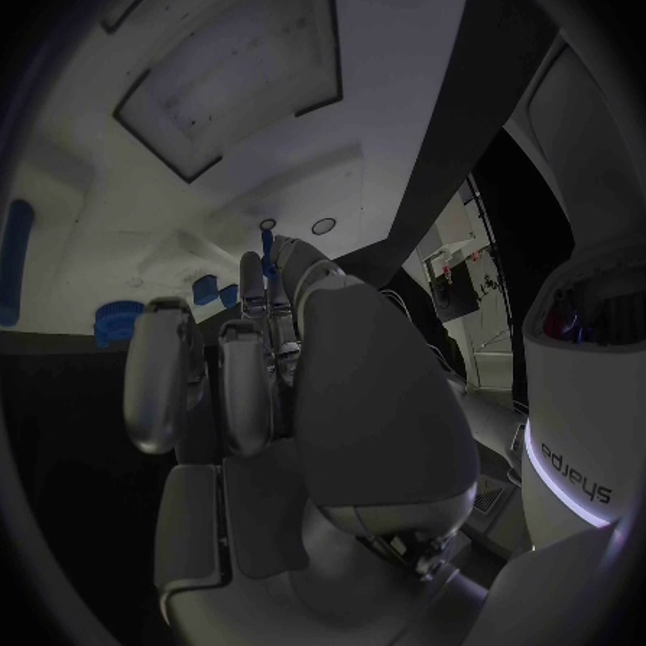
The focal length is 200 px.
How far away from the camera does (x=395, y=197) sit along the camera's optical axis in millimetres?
156

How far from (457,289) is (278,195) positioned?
5.678 ft

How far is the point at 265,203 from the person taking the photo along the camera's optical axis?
108 mm

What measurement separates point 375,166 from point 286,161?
62 mm

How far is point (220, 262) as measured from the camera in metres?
0.148

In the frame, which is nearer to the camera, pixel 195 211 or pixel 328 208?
pixel 195 211

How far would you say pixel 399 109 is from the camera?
0.242ft

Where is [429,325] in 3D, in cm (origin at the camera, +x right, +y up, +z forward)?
(77.7, -1.9, 130.0)

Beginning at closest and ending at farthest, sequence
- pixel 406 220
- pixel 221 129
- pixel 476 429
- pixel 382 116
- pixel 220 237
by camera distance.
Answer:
pixel 221 129, pixel 382 116, pixel 220 237, pixel 406 220, pixel 476 429

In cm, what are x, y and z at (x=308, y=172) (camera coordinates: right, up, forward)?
(-0.8, 6.8, 9.9)

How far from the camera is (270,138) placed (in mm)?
72

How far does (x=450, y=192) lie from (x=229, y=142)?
23.3 cm

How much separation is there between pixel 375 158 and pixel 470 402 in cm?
51.9

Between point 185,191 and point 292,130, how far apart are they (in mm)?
60

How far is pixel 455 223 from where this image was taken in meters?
1.218

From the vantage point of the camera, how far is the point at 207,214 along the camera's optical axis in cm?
9.9

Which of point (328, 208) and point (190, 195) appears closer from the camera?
point (190, 195)

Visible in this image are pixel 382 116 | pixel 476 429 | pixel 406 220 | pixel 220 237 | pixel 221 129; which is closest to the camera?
pixel 221 129

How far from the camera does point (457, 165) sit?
0.435 ft

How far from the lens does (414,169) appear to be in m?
0.127

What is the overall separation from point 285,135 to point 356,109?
35 mm

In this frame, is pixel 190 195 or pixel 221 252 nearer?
pixel 190 195

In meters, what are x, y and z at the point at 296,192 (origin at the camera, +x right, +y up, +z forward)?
(-0.016, 0.064, 0.110)
